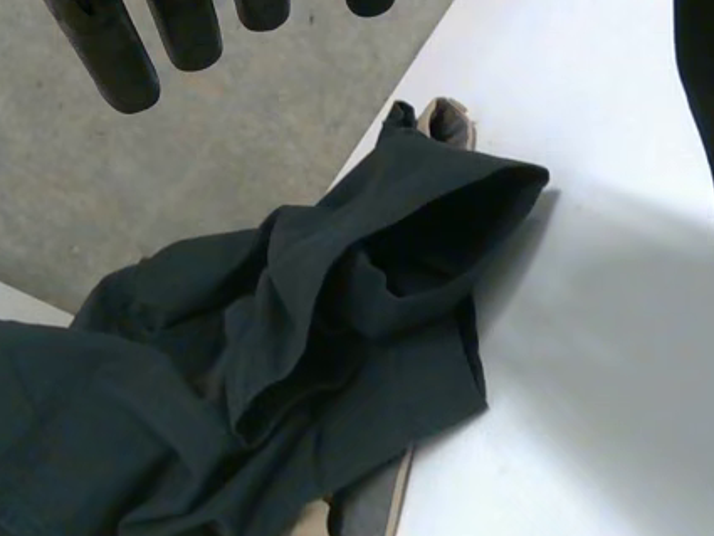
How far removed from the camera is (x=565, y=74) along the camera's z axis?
347 millimetres

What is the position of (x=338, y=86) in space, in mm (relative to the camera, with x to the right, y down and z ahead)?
(-17, -174, 628)

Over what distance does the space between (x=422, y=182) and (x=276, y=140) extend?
0.355 m

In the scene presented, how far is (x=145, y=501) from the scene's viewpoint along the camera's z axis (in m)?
0.335

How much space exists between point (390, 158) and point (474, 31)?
21.3 centimetres

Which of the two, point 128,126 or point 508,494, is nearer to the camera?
point 508,494

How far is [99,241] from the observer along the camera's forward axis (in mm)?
635

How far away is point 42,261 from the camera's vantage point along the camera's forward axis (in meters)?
0.632

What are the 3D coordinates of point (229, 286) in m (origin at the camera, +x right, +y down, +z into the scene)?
(-0.093, 0.013, 0.486)

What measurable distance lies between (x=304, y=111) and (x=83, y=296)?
0.280m

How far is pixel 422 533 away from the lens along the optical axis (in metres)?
0.262

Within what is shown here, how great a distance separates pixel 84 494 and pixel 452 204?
0.752 feet

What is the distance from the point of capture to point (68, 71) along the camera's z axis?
22.72 inches

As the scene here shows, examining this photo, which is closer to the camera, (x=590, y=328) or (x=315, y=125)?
(x=590, y=328)

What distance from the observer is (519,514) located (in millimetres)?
223

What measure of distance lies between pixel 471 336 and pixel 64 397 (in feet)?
0.698

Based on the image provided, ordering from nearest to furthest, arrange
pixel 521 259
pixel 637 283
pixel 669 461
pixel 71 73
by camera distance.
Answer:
pixel 669 461 → pixel 637 283 → pixel 521 259 → pixel 71 73

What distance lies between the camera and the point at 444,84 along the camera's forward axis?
20.06 inches

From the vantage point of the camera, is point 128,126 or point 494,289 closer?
point 494,289

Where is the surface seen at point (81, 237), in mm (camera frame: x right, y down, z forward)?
(-259, -29, 631)

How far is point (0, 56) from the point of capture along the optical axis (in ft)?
1.847

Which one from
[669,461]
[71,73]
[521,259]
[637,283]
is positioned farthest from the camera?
[71,73]

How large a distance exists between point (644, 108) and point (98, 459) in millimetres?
307
